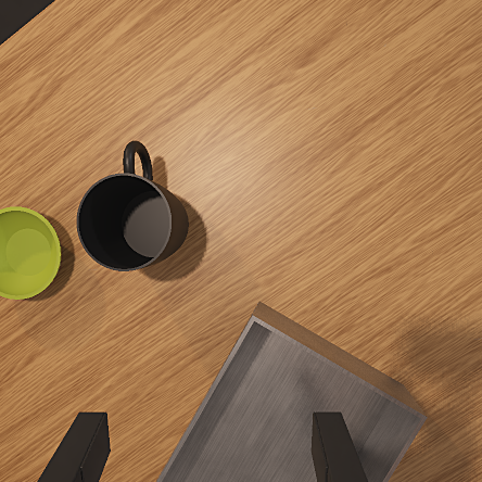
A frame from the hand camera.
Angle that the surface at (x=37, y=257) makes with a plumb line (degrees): 90
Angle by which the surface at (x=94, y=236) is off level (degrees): 88
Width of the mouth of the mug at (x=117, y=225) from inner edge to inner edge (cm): 8
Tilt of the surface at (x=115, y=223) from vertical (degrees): 7
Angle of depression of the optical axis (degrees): 84
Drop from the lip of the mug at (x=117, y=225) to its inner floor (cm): 9
